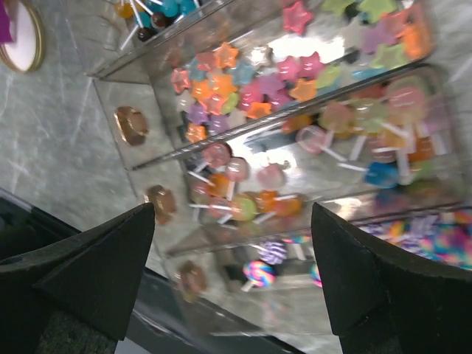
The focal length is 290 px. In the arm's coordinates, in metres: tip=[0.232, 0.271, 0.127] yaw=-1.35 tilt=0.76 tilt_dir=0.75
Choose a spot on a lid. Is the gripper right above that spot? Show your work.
Lid: pixel (23, 54)
Going straight down, the gripper lands at: (294, 168)
Gap right in the picture ≈ -0.344 m
Gap up in the picture ≈ 0.115 m
Picture right, in the arm's axes = (cos(yaw), sin(yaw)) = (cos(-1.35), sin(-1.35)) = (0.219, -0.976)
Picture up, in the arm's axes = (-sin(yaw), cos(yaw)) = (0.976, 0.219)
Move = gap right * picture right + gap up * picture up = -0.344 * (0.219, -0.976) + 0.115 * (0.976, 0.219) = (0.037, 0.361) m
Target = tip + move = (0.232, 0.271) + (0.037, 0.361) = (0.269, 0.632) m
Length of the move = sqrt(0.037^2 + 0.361^2) = 0.363 m
Lined up (within 0.02 m)? 0.363 >= 0.02, so no
